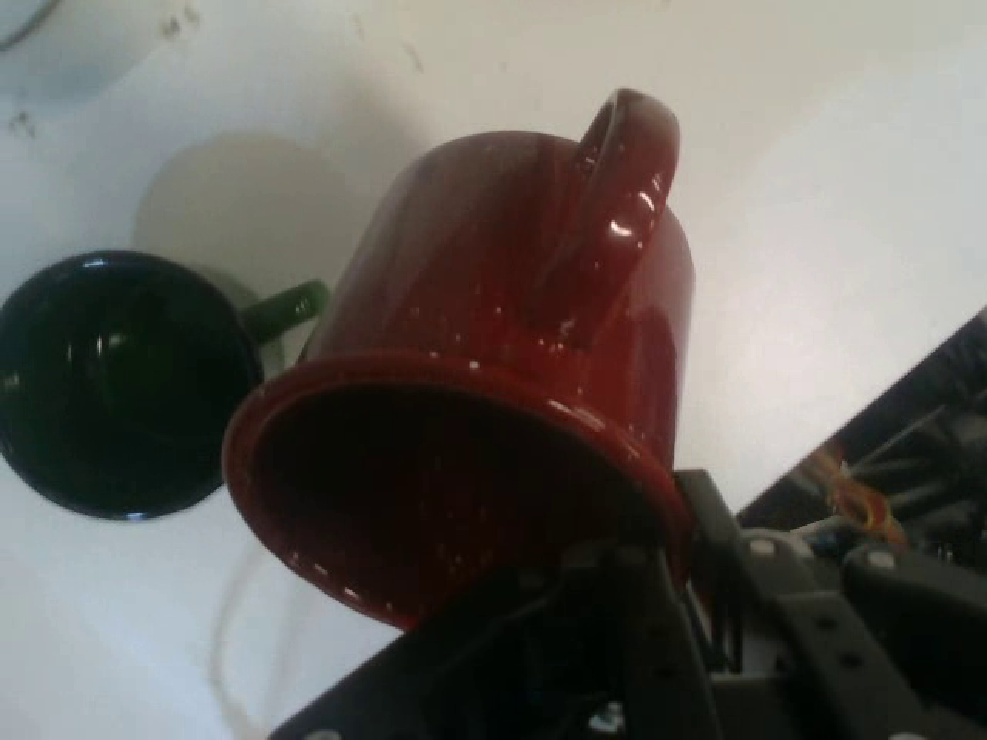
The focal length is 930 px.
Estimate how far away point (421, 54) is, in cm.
37.1
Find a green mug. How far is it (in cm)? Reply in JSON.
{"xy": [116, 386], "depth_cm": 38.0}
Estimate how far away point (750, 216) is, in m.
0.389
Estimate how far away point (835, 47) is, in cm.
38.2
